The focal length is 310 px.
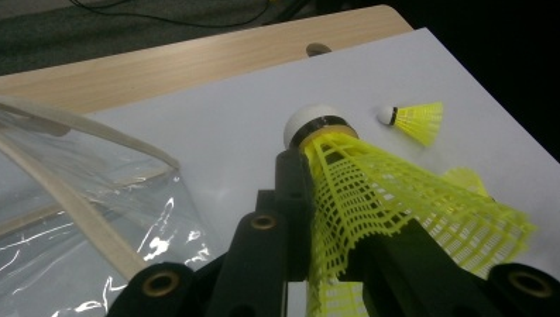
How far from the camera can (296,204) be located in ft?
0.263

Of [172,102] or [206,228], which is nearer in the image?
[206,228]

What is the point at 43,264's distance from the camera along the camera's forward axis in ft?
0.899

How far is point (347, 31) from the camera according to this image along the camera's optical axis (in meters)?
0.573

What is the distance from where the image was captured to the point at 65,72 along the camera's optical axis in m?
0.391

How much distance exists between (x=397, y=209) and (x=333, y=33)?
548 mm

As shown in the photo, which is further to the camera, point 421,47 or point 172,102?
point 421,47

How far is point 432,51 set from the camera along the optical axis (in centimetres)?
56.8

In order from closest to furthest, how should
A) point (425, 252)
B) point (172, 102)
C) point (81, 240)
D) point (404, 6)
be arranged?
point (425, 252) → point (81, 240) → point (172, 102) → point (404, 6)

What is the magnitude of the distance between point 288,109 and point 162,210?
0.209 m

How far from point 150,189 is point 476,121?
50.6 centimetres

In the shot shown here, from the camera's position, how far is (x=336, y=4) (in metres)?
1.584

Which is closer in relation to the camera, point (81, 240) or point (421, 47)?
point (81, 240)

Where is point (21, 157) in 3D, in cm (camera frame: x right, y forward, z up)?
(-10.9, 12.9, 0.1)

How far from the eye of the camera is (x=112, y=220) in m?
0.303

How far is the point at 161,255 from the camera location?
0.980ft

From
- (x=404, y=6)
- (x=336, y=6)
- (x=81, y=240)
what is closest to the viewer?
(x=81, y=240)

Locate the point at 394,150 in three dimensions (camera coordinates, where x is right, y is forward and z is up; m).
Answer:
(0.162, 0.433, 0.012)

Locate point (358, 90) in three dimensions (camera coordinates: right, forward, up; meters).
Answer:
(0.123, 0.474, 0.105)

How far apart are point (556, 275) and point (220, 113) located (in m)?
0.484

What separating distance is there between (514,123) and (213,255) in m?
0.541

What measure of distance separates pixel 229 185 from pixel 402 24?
520 millimetres

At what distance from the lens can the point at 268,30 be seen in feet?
1.711
